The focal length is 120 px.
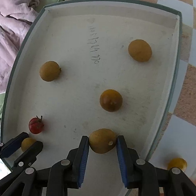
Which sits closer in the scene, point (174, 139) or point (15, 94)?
point (174, 139)

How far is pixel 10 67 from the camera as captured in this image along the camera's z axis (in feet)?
1.283

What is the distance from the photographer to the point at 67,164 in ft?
0.231

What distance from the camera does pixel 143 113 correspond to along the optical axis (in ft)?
0.391

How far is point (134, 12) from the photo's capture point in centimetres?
12.4

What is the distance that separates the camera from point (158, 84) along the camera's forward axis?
0.118 meters

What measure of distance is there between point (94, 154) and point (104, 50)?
0.408ft

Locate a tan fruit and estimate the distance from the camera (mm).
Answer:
[102, 140], 108 mm

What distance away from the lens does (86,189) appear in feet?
0.416

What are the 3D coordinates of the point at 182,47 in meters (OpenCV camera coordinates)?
(0.105, -0.067, 0.114)

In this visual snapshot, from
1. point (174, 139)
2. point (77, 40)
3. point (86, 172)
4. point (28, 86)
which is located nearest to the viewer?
point (174, 139)

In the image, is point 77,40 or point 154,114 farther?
point 77,40

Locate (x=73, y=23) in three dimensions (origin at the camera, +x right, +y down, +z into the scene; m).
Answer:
(-0.039, -0.119, 0.162)

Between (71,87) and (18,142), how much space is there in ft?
0.377

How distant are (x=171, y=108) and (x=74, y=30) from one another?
0.542 ft

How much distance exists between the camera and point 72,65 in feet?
0.493

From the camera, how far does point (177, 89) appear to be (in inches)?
4.43

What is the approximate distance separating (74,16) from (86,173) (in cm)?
23.4
